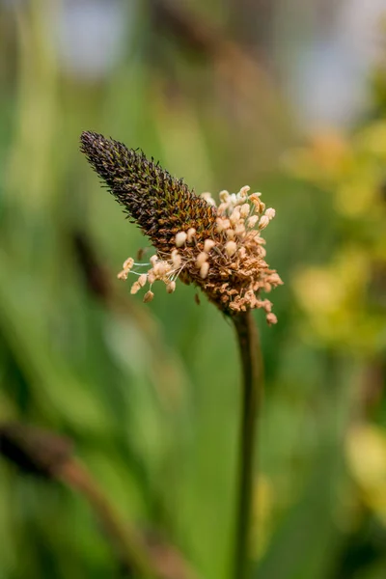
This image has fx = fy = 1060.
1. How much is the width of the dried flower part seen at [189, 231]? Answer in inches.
0.7 inches, roughly.
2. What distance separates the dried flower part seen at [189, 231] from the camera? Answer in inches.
Around 4.6 inches.
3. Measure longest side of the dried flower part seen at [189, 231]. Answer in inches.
1.1 inches, roughly.
